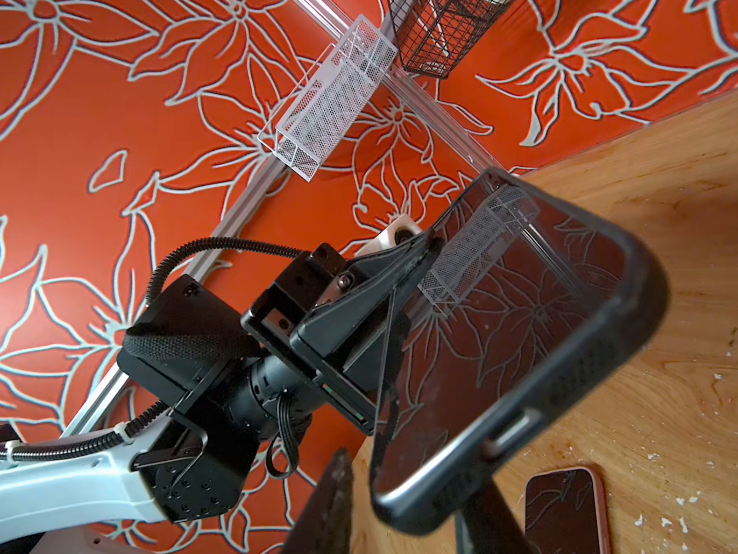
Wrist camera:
how far left or right do the fingers have to go to be in line with the phone case near column 421, row 501
=> Right by 0.3 cm
How far does the camera sit from the phone case near column 421, row 501?
=> 6.9 cm
